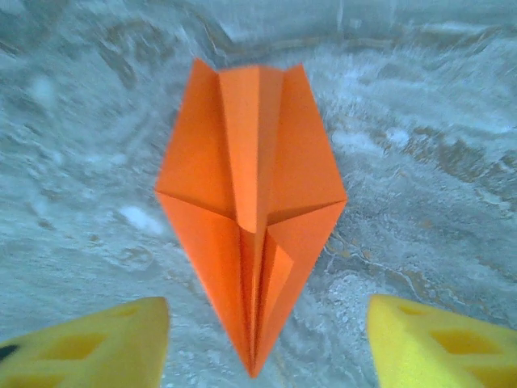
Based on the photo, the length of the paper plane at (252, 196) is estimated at 0.171 meters.
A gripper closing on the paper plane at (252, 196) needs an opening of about 0.113 meters.
